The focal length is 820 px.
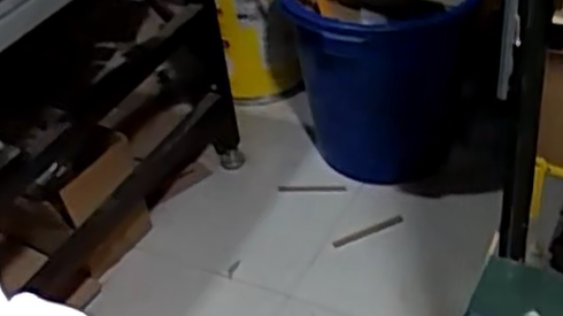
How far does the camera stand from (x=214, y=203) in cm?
201.1

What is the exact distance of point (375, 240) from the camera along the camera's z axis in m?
1.830

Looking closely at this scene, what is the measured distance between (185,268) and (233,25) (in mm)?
612

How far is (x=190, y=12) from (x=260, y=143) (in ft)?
1.231

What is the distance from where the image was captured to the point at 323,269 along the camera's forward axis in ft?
5.799

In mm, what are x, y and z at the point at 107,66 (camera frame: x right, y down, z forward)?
(-502, -268, 2436)

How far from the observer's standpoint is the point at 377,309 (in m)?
1.660

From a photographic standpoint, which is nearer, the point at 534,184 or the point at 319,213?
the point at 534,184

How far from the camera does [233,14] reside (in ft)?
6.516

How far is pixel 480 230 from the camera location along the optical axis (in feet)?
5.669

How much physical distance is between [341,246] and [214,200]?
1.211ft

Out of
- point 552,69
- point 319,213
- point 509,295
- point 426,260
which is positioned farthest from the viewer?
point 319,213

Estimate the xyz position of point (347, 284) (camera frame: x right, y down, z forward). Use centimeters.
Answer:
(14.2, 26.9, 173.5)

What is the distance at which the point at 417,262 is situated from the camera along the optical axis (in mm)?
1728

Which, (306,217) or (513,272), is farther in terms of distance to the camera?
(306,217)

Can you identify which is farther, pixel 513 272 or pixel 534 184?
pixel 534 184

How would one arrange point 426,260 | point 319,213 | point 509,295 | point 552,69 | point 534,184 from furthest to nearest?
point 319,213 > point 426,260 > point 534,184 > point 552,69 > point 509,295

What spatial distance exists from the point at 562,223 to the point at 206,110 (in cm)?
86.9

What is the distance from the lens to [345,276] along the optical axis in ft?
5.743

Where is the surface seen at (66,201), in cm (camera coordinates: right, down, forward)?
(-43.4, 8.9, 171.0)

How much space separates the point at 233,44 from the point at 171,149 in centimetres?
37.6

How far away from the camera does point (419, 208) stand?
188.0cm

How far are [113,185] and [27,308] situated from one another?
136.6 cm
